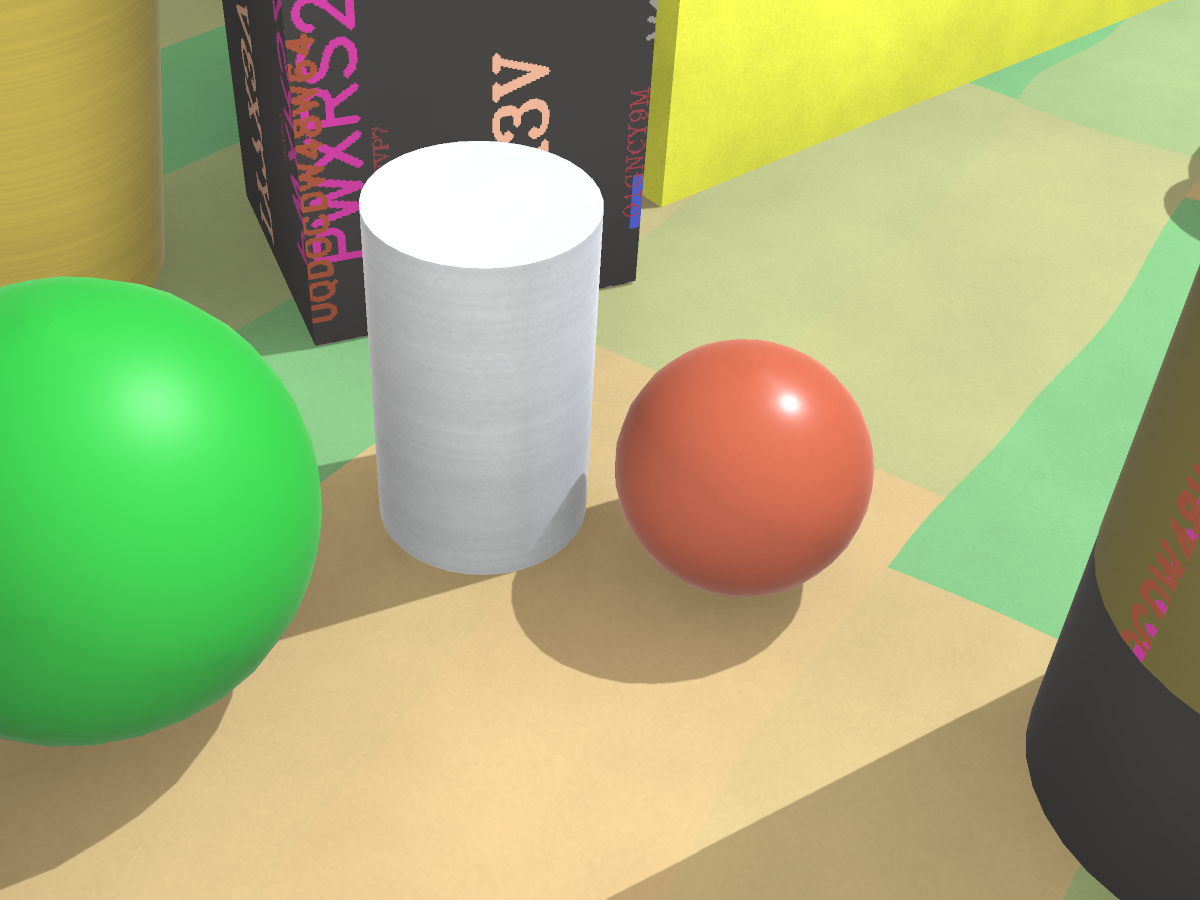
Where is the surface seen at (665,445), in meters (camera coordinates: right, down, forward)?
(0.010, -0.001, 0.224)

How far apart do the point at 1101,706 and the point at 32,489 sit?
0.142 metres

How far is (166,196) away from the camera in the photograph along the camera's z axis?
336mm

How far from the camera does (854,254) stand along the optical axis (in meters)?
0.332

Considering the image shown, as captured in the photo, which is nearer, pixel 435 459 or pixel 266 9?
pixel 435 459

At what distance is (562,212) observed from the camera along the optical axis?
0.220m

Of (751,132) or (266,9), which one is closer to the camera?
(266,9)

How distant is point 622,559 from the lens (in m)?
0.253

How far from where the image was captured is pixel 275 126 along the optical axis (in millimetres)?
280

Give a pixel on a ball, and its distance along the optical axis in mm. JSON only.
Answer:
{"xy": [140, 510], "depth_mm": 179}

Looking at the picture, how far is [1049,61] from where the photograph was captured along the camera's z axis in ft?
1.362

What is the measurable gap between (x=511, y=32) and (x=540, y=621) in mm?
110

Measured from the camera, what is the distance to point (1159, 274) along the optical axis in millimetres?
332

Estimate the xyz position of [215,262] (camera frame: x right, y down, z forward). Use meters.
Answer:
(-0.084, -0.041, 0.317)

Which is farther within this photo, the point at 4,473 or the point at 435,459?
the point at 435,459

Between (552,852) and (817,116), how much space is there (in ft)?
0.724

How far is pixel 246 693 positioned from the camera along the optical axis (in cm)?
22.6

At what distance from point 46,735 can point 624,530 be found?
10.5 cm
